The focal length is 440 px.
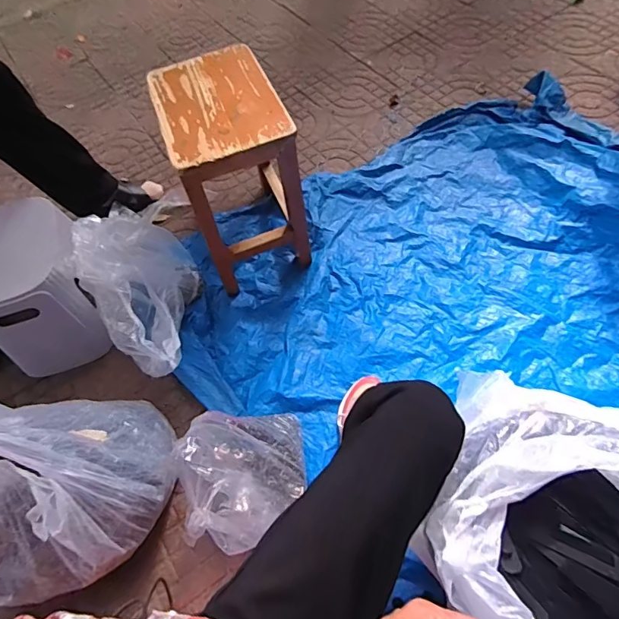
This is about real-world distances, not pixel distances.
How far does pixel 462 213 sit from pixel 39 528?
3.605ft

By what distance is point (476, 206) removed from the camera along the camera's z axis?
3.843 feet

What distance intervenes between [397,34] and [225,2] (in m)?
0.766

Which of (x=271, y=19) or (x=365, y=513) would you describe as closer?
(x=365, y=513)

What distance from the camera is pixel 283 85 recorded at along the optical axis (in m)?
1.510

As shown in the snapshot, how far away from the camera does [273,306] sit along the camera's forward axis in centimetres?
105.3

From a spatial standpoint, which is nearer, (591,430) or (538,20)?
(591,430)

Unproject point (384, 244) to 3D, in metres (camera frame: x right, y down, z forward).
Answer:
(0.191, -0.164, 1.131)

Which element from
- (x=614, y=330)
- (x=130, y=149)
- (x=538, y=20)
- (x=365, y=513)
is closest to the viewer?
(x=365, y=513)

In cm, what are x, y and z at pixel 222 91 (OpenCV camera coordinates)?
(-17.1, -43.0, 86.9)

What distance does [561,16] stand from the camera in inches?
63.15

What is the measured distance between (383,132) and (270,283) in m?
0.630

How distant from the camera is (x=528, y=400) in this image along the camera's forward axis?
673 mm

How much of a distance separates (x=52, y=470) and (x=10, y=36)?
7.001 feet

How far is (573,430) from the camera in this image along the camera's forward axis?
0.531m

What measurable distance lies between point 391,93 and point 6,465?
4.636 ft

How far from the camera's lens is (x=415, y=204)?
118.1 centimetres

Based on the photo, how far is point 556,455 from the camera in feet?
1.600

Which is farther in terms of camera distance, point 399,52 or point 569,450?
point 399,52

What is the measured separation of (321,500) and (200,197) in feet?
1.951

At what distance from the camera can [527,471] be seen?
477 mm

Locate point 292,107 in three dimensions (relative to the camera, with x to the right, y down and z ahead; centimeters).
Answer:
(-5.8, -66.8, 146.1)

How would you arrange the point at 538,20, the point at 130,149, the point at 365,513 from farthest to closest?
the point at 538,20
the point at 130,149
the point at 365,513
